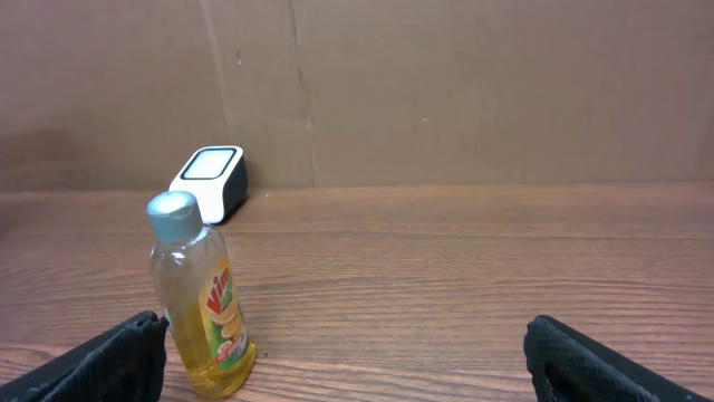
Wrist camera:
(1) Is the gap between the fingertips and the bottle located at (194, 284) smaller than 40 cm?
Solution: Yes
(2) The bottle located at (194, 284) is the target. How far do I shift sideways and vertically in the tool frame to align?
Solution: 11.0 cm to the left; 8.5 cm down
